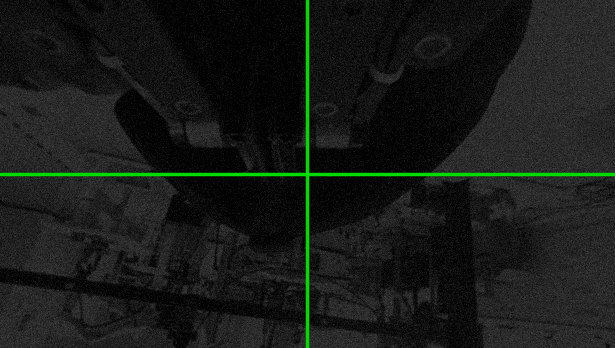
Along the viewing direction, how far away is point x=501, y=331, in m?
roughly 3.05 meters
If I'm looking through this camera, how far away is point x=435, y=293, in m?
roughly 3.56 meters
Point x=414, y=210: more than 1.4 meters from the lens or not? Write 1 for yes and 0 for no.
1
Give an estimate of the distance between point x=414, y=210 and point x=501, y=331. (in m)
roughly 1.64 meters
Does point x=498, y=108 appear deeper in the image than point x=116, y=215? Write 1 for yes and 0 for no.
0
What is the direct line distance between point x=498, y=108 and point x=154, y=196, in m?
roughly 4.00 meters
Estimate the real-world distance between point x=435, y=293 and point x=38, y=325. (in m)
roughly 4.81 meters
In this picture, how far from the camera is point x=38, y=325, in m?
roughly 3.86 meters
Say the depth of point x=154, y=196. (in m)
roughly 3.82 meters
